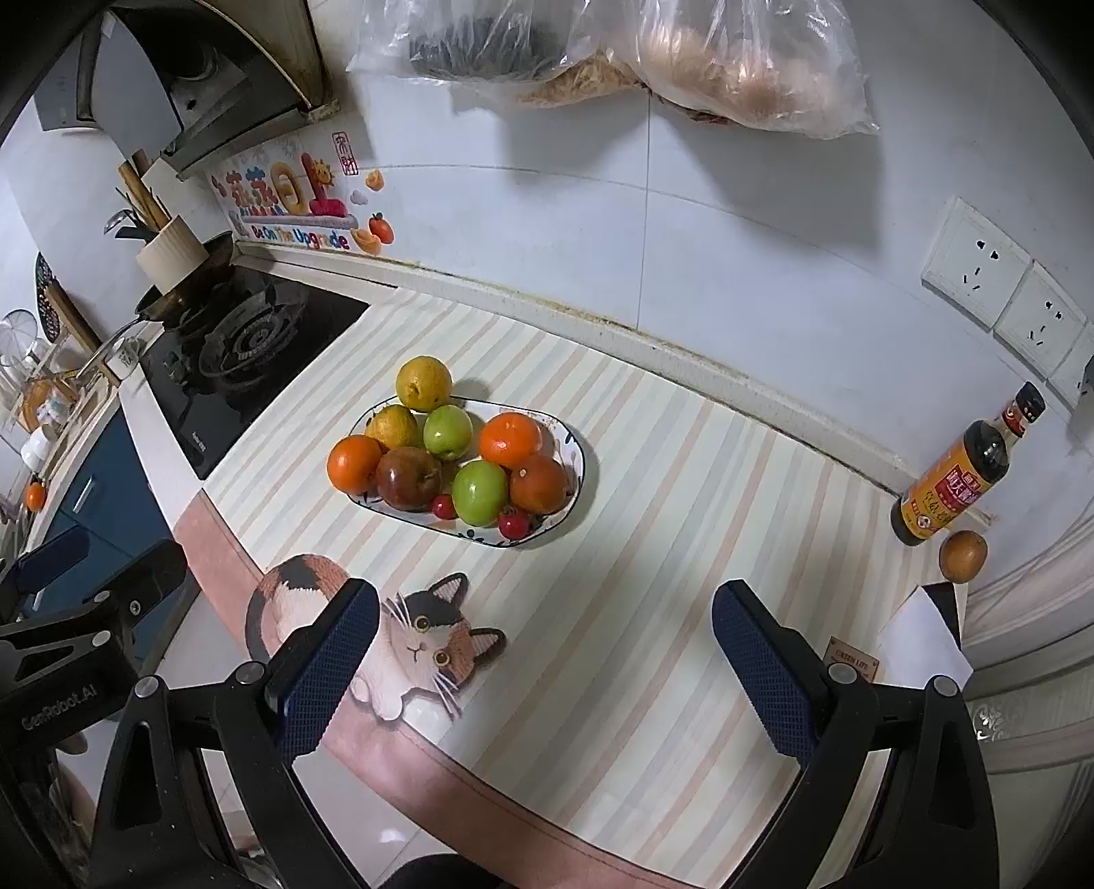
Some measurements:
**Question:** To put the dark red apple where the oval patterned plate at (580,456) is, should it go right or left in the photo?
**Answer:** Right.

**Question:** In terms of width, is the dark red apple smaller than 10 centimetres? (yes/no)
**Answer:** Yes.

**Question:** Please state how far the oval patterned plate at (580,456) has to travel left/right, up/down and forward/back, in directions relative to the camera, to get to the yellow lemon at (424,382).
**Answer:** Left by 16.1 centimetres, up by 7.8 centimetres, forward by 0.1 centimetres.

